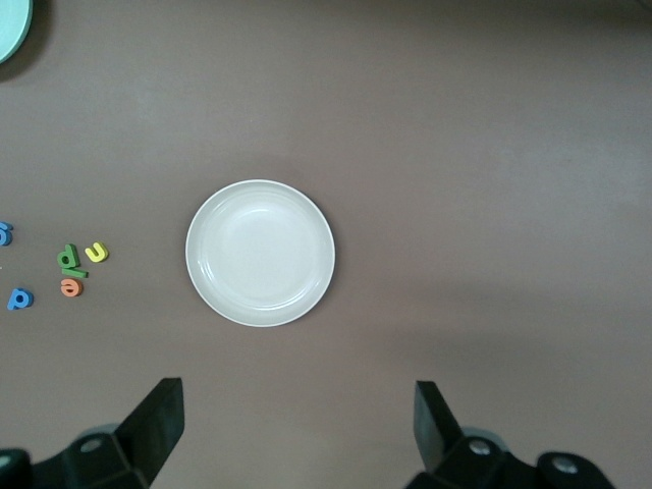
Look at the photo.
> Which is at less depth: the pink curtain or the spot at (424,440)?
This photo doesn't show any pink curtain.
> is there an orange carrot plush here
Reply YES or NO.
NO
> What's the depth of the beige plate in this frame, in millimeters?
~544 millimetres
